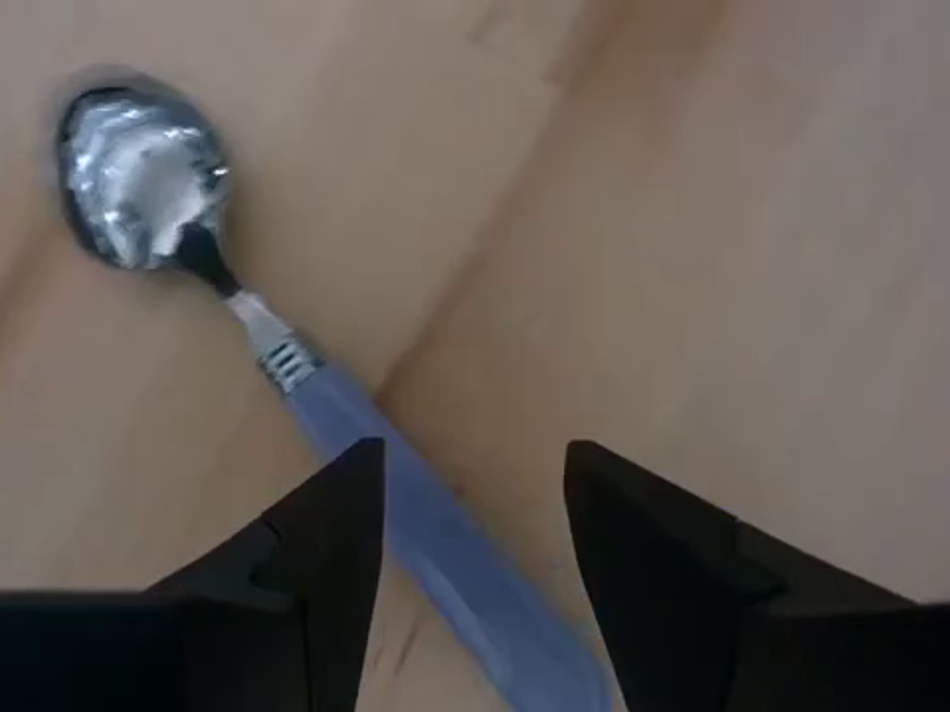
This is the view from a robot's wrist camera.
[INFO] fingertip offset to the lavender-blue handle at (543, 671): Right by 1.3 cm, down by 4.5 cm, forward by 0.1 cm
